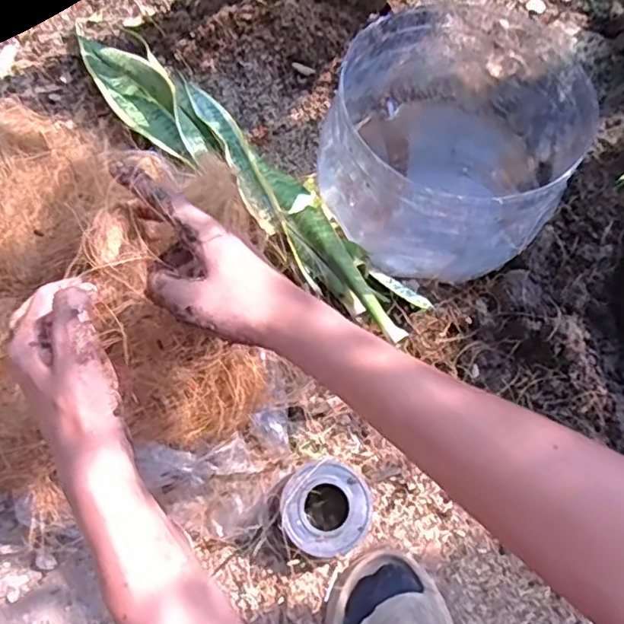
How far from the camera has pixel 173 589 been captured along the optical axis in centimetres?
31.2

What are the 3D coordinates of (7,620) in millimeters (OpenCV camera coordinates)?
(-283, 286, 551)

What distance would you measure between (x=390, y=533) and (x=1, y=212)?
1.680ft

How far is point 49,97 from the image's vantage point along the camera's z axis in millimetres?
787

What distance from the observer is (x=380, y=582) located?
21.01 inches

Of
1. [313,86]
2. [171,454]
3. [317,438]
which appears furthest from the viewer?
[313,86]

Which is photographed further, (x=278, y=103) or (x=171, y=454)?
(x=278, y=103)

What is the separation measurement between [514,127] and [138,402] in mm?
509

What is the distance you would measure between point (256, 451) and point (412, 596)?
0.187m

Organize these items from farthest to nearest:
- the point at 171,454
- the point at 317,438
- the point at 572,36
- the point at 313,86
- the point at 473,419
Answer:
the point at 572,36
the point at 313,86
the point at 317,438
the point at 171,454
the point at 473,419

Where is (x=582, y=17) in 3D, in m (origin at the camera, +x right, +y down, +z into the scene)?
(0.360, -0.393, 0.790)

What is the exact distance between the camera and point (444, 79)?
0.711 m

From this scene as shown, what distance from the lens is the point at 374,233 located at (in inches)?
22.51

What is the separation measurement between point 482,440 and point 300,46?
0.549 m

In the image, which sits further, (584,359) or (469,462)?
(584,359)

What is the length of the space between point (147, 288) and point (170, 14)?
560mm

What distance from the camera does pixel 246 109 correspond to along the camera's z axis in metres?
0.722

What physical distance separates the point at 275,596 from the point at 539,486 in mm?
343

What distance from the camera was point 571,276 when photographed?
23.16 inches

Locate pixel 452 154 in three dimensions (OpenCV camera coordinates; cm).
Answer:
(18.1, -20.2, 76.4)

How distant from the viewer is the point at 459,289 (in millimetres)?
633

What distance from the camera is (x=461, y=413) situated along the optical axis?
31.7 centimetres

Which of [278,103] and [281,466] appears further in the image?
[278,103]
